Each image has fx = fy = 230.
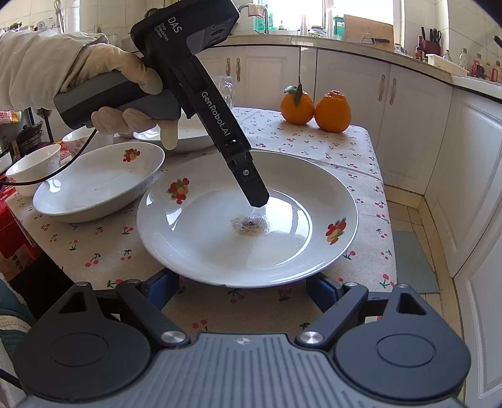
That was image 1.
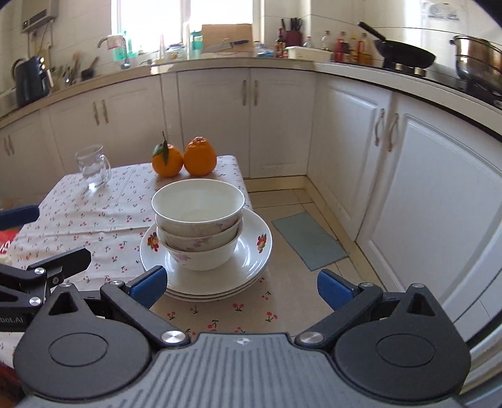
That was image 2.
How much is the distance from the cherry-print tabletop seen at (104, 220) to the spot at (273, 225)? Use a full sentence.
The Euclidean distance from the cherry-print tabletop seen at (104, 220) to the spot at (273, 225) measures 951 mm.

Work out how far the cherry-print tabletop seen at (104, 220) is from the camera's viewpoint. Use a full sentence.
The depth of the cherry-print tabletop seen at (104, 220) is 417 mm.

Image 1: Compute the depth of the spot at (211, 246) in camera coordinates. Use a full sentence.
Looking through the camera, the spot at (211, 246) is about 166 mm away.

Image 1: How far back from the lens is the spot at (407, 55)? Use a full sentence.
From the lens, the spot at (407, 55) is about 946 mm away.

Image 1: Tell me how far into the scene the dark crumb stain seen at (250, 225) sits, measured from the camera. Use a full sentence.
The photo places the dark crumb stain seen at (250, 225) at a depth of 184 mm.

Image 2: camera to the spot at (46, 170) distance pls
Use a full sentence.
The spot at (46, 170) sits 1139 mm from the camera.

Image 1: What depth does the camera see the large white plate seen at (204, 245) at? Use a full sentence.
Along the camera's viewing axis, the large white plate seen at (204, 245) is 166 mm out.

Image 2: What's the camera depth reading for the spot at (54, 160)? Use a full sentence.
In camera coordinates, the spot at (54, 160) has a depth of 1117 mm.

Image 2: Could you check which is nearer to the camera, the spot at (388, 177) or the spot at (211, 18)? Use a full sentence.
The spot at (388, 177) and the spot at (211, 18) differ in depth, and the closer of them is the spot at (388, 177).

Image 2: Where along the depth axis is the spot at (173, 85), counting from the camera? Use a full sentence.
The spot at (173, 85) is at a depth of 1038 mm.

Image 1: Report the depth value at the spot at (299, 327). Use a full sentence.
The camera depth at the spot at (299, 327) is 132 mm.

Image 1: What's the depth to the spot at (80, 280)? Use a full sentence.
Along the camera's viewing axis, the spot at (80, 280) is 151 mm out.

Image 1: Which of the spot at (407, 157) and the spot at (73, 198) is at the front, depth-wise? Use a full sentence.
Between the spot at (407, 157) and the spot at (73, 198), the lens is nearest to the spot at (73, 198).

